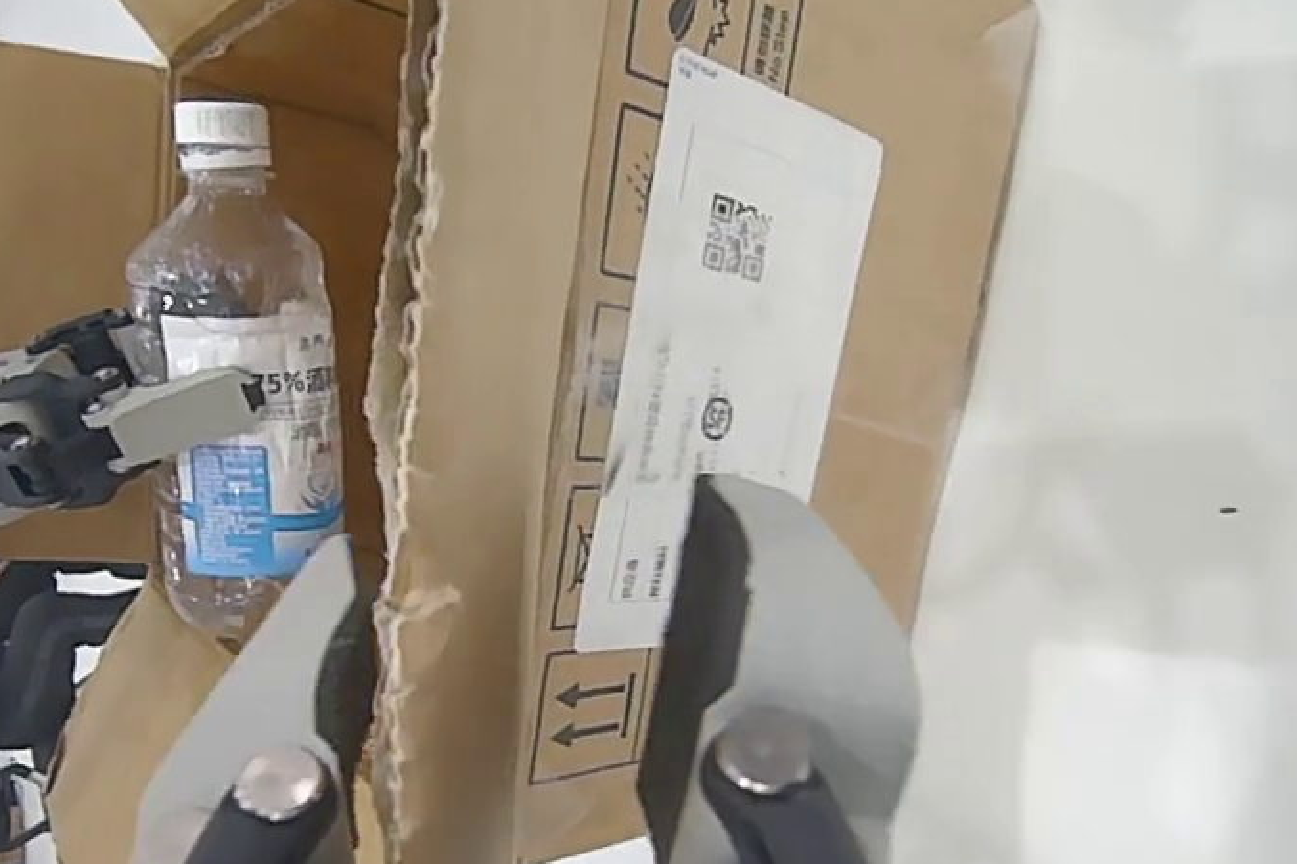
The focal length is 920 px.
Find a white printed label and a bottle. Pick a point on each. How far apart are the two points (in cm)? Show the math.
White printed label: at (259, 499), depth ≈ 31.8 cm
Bottle: at (225, 288), depth ≈ 30.2 cm
Offset in the image plane ≈ 6.9 cm
Depth offset = 31.8 - 30.2 = 1.6 cm
Straight-line distance = sqrt(offset in the image plane^2 + depth offset^2) = sqrt(6.9^2 + 1.6^2) = 7.1 cm
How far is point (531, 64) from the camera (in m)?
0.108
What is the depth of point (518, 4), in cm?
10.5
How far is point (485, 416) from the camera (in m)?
0.107
